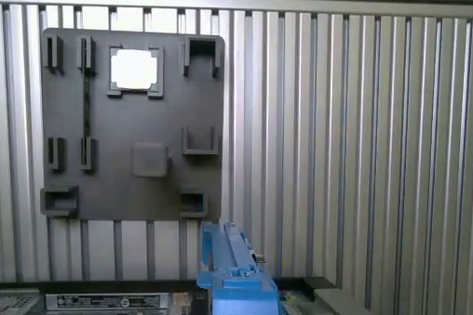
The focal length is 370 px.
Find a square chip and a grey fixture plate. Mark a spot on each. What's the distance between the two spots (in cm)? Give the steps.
Square chip: at (134, 68), depth ≈ 41.8 cm
Grey fixture plate: at (128, 124), depth ≈ 43.2 cm
Gap in the image plane ≈ 6.3 cm
Depth gap = 43.2 − 41.8 = 1.4 cm
Distance = √(gap in the image plane² + depth gap²) = √(6.3² + 1.4²) = 6.5 cm
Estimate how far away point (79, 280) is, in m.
0.445
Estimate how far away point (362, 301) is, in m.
0.477
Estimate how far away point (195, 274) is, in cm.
45.9
